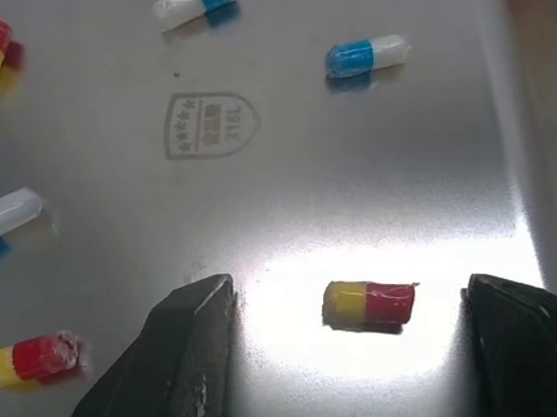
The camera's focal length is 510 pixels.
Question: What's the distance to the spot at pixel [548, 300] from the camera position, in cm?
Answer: Looks like 8.1 cm.

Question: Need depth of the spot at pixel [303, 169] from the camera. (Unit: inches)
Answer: The spot at pixel [303, 169] sits about 4.8 in away.

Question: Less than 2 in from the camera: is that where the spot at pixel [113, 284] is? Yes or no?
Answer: No

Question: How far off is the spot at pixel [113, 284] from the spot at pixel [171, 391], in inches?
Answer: Just about 2.2 in.

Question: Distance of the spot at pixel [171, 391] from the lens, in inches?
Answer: Close to 2.5 in.

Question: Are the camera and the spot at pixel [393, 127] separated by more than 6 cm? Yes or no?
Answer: Yes

